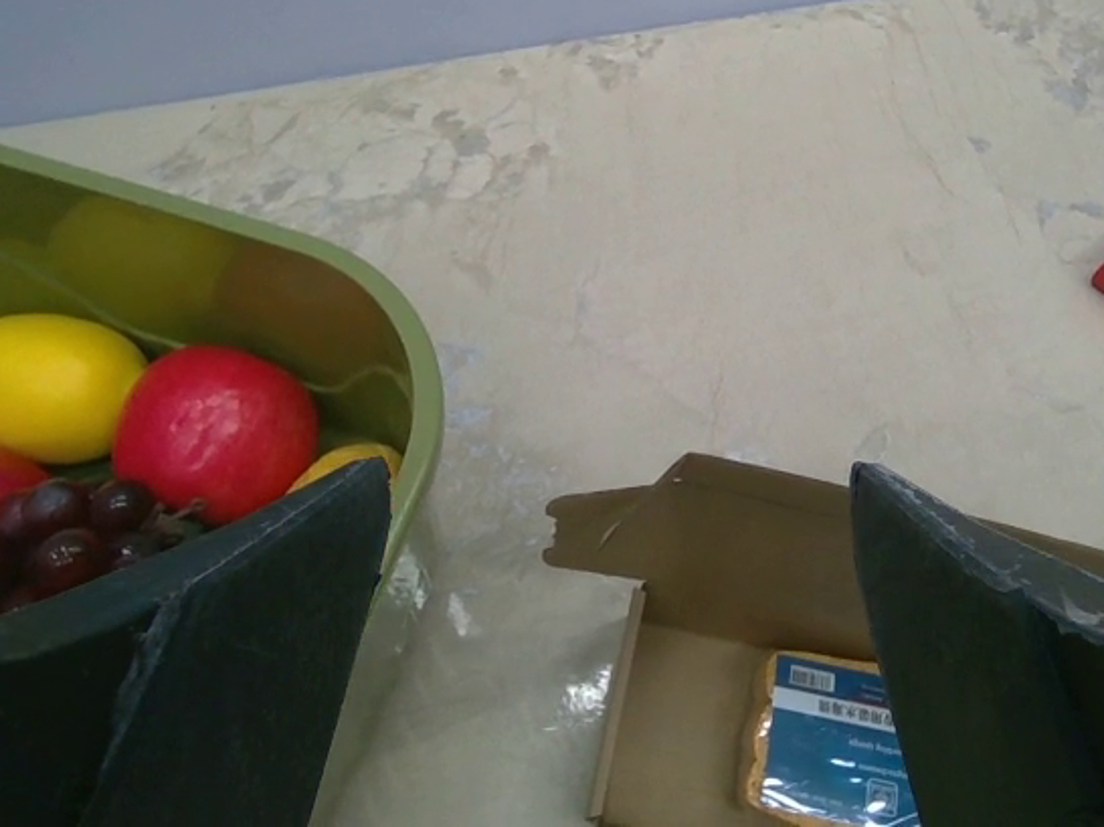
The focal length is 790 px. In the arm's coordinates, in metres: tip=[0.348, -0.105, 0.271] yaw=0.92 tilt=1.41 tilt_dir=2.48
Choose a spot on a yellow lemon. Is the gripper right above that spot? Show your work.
Yellow lemon: at (69, 373)
Spot straight below the gripper: (589, 701)
Error right in the picture ≈ -0.229 m
Error up in the picture ≈ 0.113 m
Picture right, in the arm's axes = (cos(yaw), sin(yaw)) = (cos(0.92), sin(0.92)) = (0.606, 0.796)
Picture up, in the arm's axes = (-sin(yaw), cos(yaw)) = (-0.796, 0.606)
Move = error right × picture right + error up × picture up = -0.229 × (0.606, 0.796) + 0.113 × (-0.796, 0.606) = (-0.229, -0.114) m
Target = tip + move = (0.348, -0.105) + (-0.229, -0.114) = (0.119, -0.219) m
Length of the move = √((-0.229)² + (-0.114)²) = 0.256 m
Lined up (within 0.02 m)? 0.256 ≥ 0.02, so no
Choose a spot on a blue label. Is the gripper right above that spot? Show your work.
Blue label: at (834, 767)
Spot straight below the gripper: (589, 701)
Error right in the picture ≈ 0.102 m
Error up in the picture ≈ -0.030 m
Picture right, in the arm's axes = (cos(yaw), sin(yaw)) = (cos(0.92), sin(0.92)) = (0.606, 0.796)
Picture up, in the arm's axes = (-sin(yaw), cos(yaw)) = (-0.796, 0.606)
Move = error right × picture right + error up × picture up = 0.102 × (0.606, 0.796) + (-0.030) × (-0.796, 0.606) = (0.086, 0.063) m
Target = tip + move = (0.348, -0.105) + (0.086, 0.063) = (0.434, -0.042) m
Length of the move = √(0.086² + 0.063²) = 0.107 m
Lined up (within 0.02 m)? 0.107 ≥ 0.02, so no
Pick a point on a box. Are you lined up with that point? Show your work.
Box: at (739, 553)
Spot straight below the gripper: (589, 701)
Error right in the picture ≈ 0.055 m
Error up in the picture ≈ 0.042 m
Picture right, in the arm's axes = (cos(yaw), sin(yaw)) = (cos(0.92), sin(0.92)) = (0.606, 0.796)
Picture up, in the arm's axes = (-sin(yaw), cos(yaw)) = (-0.796, 0.606)
Move = error right × picture right + error up × picture up = 0.055 × (0.606, 0.796) + 0.042 × (-0.796, 0.606) = (0.000, 0.069) m
Target = tip + move = (0.348, -0.105) + (0.000, 0.069) = (0.348, -0.036) m
Length of the move = √(0.000² + 0.069²) = 0.069 m
Lined up (within 0.02 m)? 0.069 ≥ 0.02, so no
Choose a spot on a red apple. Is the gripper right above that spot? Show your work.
Red apple: at (217, 427)
Spot straight below the gripper: (589, 701)
Error right in the picture ≈ -0.154 m
Error up in the picture ≈ 0.083 m
Picture right, in the arm's axes = (cos(yaw), sin(yaw)) = (cos(0.92), sin(0.92)) = (0.606, 0.796)
Picture up, in the arm's axes = (-sin(yaw), cos(yaw)) = (-0.796, 0.606)
Move = error right × picture right + error up × picture up = -0.154 × (0.606, 0.796) + 0.083 × (-0.796, 0.606) = (-0.159, -0.072) m
Target = tip + move = (0.348, -0.105) + (-0.159, -0.072) = (0.189, -0.177) m
Length of the move = √((-0.159)² + (-0.072)²) = 0.175 m
Lined up (within 0.02 m)? 0.175 ≥ 0.02, so no
